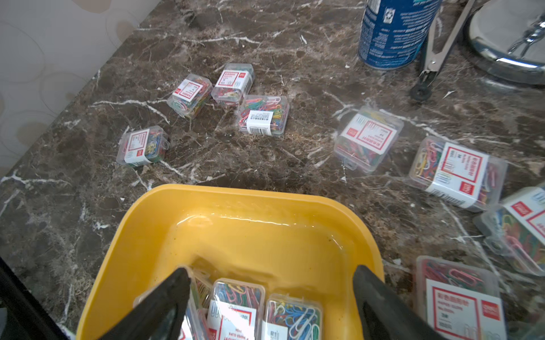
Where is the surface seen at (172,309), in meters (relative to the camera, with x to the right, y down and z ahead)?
(-0.042, 0.056, 0.081)

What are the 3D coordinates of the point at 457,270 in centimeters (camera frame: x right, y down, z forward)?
(15.6, 8.0, 16.0)

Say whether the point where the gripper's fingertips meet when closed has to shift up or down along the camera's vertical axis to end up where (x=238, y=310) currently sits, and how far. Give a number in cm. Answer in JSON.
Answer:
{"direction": "down", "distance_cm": 7.0}

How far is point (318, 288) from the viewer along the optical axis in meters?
0.191

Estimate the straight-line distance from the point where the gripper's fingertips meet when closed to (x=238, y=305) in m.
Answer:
0.110

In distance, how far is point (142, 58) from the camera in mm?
443

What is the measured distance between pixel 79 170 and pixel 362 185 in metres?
0.465

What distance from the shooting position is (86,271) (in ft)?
0.845

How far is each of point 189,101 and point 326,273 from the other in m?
0.301

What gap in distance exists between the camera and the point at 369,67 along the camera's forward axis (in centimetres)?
29.1

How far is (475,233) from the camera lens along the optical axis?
18.4 cm

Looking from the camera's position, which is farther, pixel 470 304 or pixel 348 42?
pixel 348 42

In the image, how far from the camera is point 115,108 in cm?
38.9

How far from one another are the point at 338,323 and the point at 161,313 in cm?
16.9

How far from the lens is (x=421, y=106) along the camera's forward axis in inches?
9.75

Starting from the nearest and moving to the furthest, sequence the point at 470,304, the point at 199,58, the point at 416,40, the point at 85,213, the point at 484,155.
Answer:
the point at 470,304 → the point at 484,155 → the point at 416,40 → the point at 85,213 → the point at 199,58

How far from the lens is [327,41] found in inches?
13.17

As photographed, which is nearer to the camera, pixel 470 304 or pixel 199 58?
pixel 470 304

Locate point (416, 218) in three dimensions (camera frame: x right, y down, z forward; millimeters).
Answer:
(152, 49, 199)

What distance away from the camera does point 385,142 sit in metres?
0.213

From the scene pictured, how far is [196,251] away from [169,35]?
48.1cm

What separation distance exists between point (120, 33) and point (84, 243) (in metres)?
0.554

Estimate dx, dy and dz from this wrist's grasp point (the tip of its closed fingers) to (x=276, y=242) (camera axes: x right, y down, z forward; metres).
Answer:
(0.005, 0.028, 0.122)

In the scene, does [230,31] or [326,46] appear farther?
[230,31]

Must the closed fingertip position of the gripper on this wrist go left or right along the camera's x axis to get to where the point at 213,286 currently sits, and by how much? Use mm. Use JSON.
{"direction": "left", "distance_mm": 59}

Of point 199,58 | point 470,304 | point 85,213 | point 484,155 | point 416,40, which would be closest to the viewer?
point 470,304

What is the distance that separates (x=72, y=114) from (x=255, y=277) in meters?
0.516
